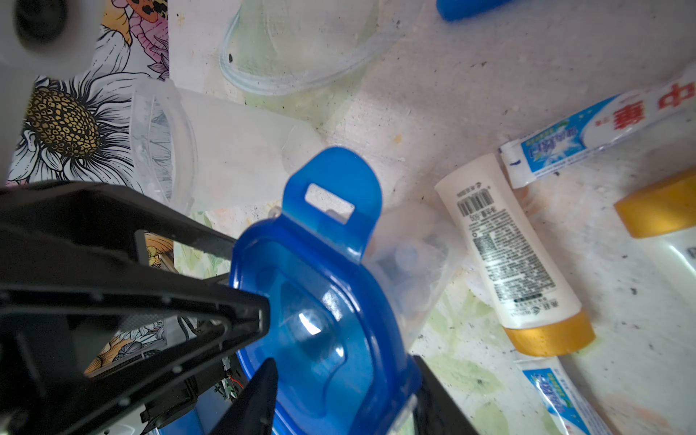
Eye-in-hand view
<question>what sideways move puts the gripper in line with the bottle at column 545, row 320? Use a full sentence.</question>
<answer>To be in line with the bottle at column 545, row 320, the fingertips should slide 12.0 cm to the right.</answer>
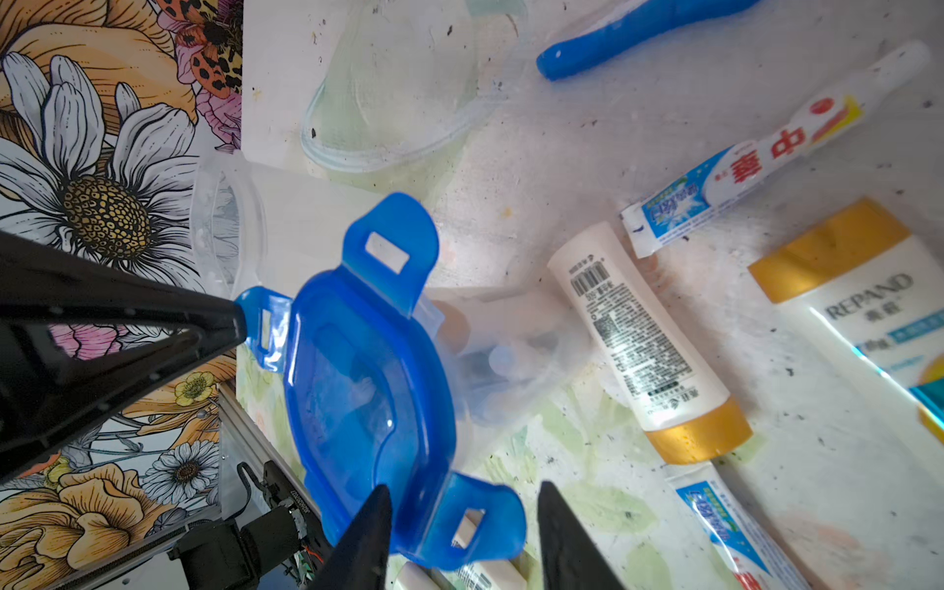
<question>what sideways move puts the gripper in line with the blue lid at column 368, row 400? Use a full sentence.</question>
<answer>To be in line with the blue lid at column 368, row 400, the fingertips should slide 3.2 cm to the left.</answer>
